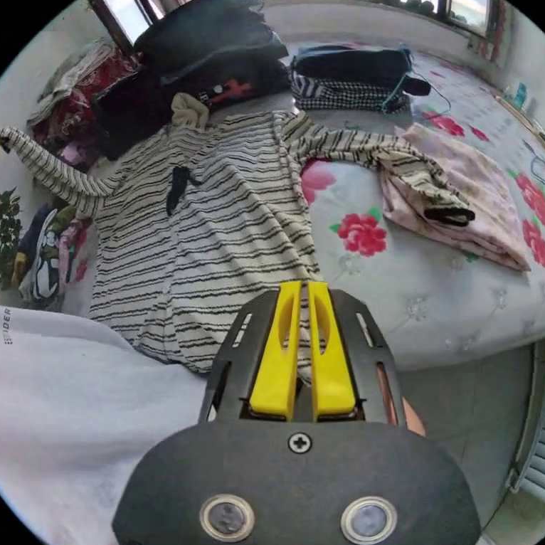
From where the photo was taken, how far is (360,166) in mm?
365

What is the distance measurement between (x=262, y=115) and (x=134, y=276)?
0.55m

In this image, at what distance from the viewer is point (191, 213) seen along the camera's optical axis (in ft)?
1.34

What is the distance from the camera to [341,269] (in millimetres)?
306

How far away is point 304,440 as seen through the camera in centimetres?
4.1

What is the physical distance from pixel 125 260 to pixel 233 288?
0.33 meters

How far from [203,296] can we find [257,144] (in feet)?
1.29

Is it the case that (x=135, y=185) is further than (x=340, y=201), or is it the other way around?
(x=135, y=185)

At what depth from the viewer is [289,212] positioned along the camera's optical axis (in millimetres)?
359

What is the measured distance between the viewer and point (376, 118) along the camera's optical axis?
417mm

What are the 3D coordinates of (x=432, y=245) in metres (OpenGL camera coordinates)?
(0.280, 0.053, -0.280)

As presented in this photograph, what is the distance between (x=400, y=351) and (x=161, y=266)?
470mm

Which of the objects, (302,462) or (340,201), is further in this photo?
(340,201)

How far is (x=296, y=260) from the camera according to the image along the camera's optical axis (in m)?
0.32

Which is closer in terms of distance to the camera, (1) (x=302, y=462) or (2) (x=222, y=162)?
(1) (x=302, y=462)

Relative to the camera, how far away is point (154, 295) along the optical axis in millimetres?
367

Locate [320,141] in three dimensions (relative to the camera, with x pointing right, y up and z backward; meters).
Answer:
(0.099, 0.292, -0.382)
